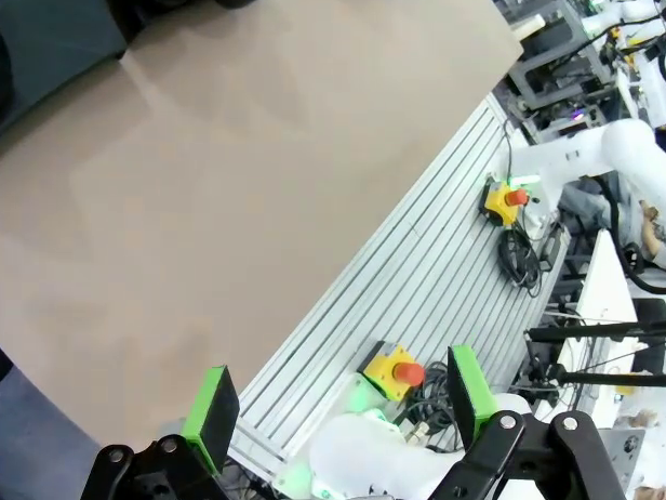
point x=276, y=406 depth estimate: 23 inches
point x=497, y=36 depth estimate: 32 inches
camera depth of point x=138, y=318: 14 inches
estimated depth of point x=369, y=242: 28 inches
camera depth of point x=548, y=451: 3 inches
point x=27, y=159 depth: 12 inches
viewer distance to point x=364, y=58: 22 inches
